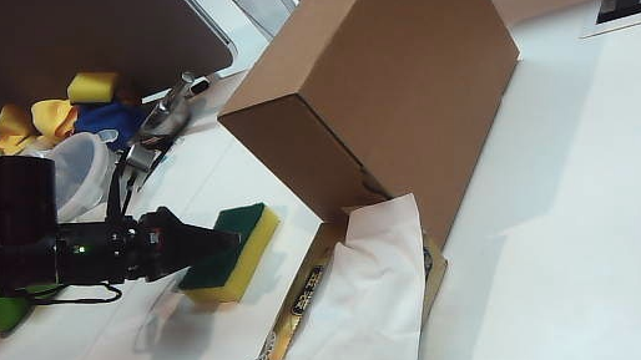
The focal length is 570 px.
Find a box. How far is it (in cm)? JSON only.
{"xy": [374, 66], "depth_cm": 38.5}
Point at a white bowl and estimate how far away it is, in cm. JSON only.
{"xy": [69, 160], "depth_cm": 92.5}
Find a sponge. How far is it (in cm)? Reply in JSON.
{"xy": [238, 251], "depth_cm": 56.1}
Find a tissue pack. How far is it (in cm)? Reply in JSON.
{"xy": [351, 329], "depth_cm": 35.8}
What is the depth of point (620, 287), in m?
0.338
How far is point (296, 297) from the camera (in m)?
0.398
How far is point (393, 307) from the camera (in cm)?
35.8
